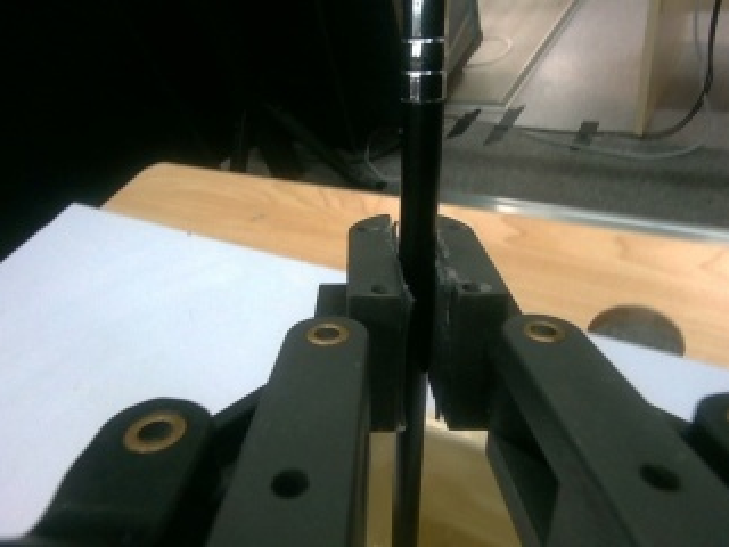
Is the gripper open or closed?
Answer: The gripper is closed around an object.
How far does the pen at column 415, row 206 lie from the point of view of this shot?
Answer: It's roughly 3.6 inches from the lens.
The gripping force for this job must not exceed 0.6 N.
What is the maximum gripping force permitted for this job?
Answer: 0.6 N
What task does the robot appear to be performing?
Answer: Gripping a slender, pen-like object
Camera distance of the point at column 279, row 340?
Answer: Estimated at 12.7 inches.
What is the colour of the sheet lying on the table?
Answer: The sheet lying on the table is white.
